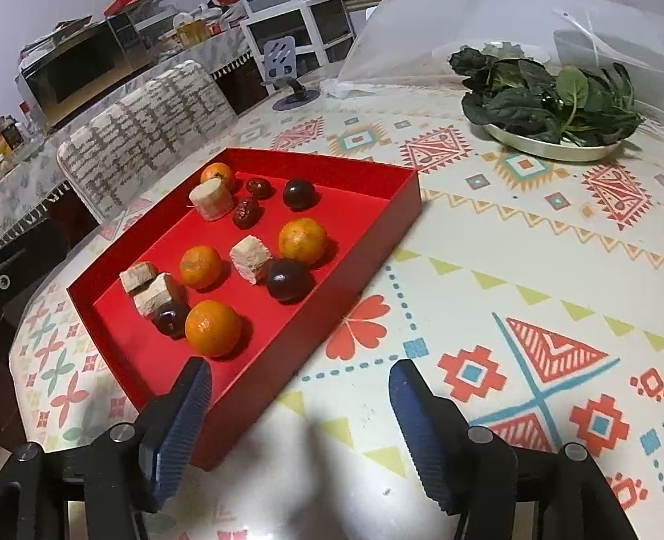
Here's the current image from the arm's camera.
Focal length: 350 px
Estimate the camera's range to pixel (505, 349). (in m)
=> 0.168m
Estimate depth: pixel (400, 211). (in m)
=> 0.231m
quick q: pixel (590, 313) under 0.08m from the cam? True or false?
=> false
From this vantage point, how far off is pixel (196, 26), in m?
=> 1.195m
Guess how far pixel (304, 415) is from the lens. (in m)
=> 0.173m
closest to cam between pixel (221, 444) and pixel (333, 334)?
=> pixel (221, 444)
